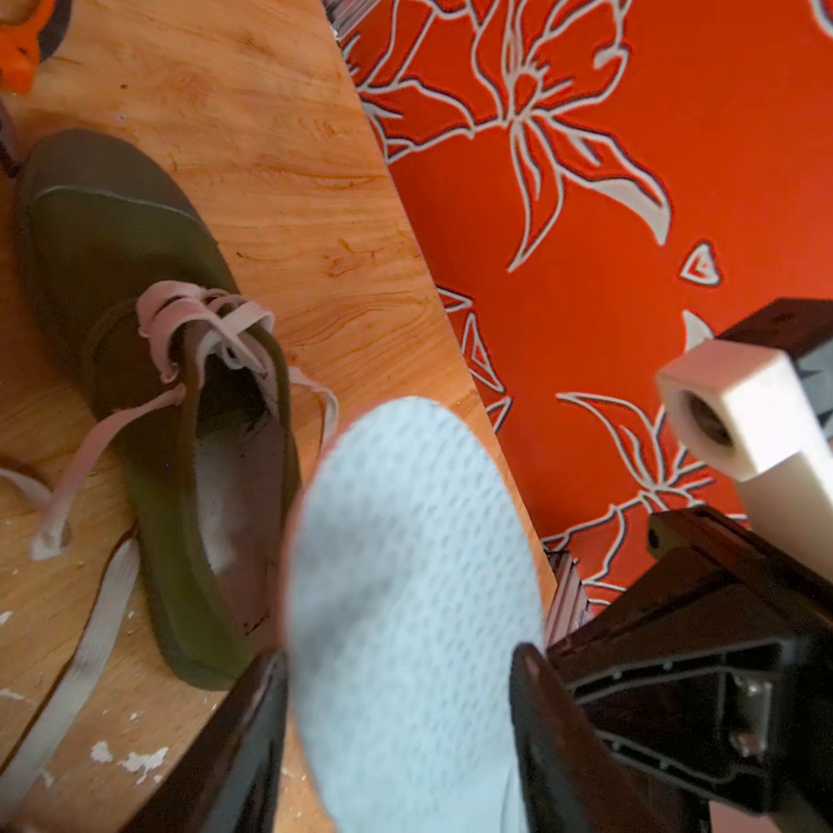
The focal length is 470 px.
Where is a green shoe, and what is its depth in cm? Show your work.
Location: (112, 232)
Endpoints: (154, 163), (181, 678)
Size in pixels = √((181 - 154)² + (678 - 163)²) = 516 px
True size ≈ 23.8 cm
Distance = focal length · true size / size in pixels = 470 · 23.8 / 516 = 21.7 cm
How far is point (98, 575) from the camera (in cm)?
21.1
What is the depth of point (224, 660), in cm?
19.0
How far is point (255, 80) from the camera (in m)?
0.394
